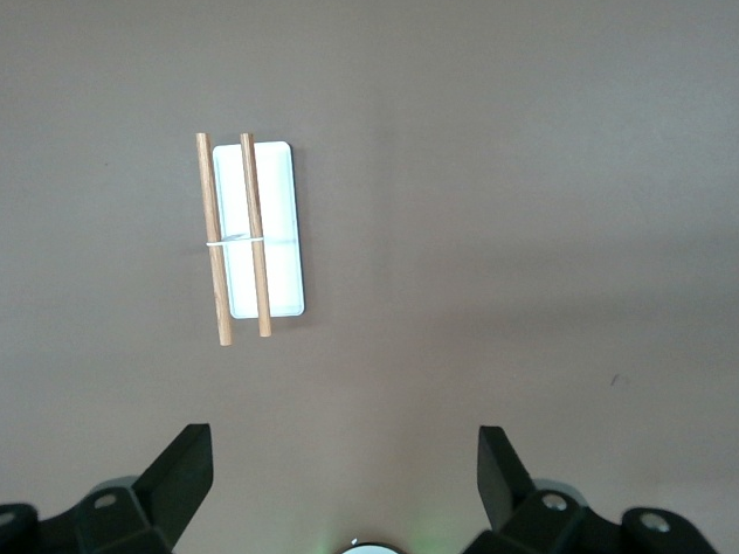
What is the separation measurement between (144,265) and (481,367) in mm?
510

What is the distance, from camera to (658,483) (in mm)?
674

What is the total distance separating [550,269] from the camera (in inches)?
25.00

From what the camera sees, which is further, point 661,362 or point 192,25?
point 661,362

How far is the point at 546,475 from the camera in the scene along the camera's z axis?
678mm

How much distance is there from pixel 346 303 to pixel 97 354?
15.07 inches

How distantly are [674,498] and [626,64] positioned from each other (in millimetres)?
636

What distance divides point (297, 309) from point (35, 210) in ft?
1.314

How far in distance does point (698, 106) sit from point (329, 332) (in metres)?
0.588

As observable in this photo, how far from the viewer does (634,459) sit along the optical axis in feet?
2.199

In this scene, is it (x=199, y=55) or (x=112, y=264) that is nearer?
(x=199, y=55)

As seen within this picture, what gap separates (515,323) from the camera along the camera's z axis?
25.49 inches

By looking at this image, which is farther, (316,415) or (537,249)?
(316,415)

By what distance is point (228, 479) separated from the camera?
27.42 inches

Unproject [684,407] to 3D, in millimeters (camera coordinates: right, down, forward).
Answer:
(465, 192, 656)

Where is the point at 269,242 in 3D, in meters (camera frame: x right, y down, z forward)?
(-0.140, -0.048, 0.638)

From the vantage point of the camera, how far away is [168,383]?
677 mm

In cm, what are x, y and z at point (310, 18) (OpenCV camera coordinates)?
(-7.8, -34.3, 60.0)

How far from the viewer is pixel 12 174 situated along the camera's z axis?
64.1cm

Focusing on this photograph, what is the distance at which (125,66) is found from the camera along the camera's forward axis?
616mm
